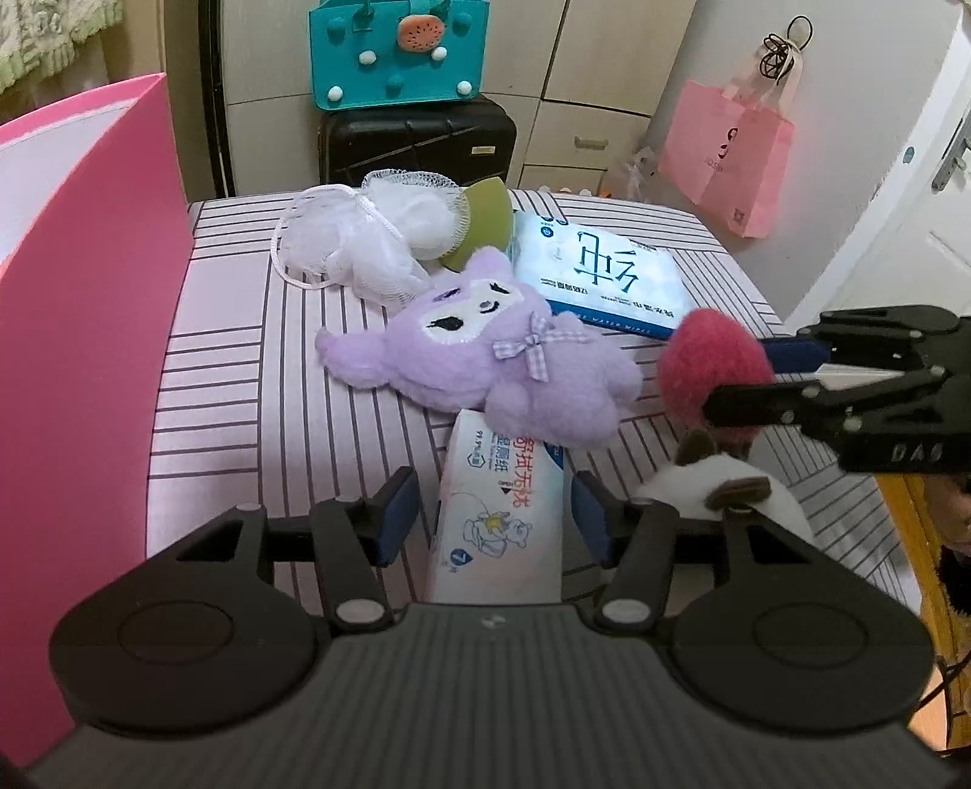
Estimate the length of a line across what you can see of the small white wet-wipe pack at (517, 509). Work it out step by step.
Actual size ≈ 4.2 cm
Opposite edges: (438, 506), (562, 511)
Size in the image = √((562 − 438)² + (511 − 506)²) = 124 px
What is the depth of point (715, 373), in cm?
17.4
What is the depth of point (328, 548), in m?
0.081
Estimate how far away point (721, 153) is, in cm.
77.7
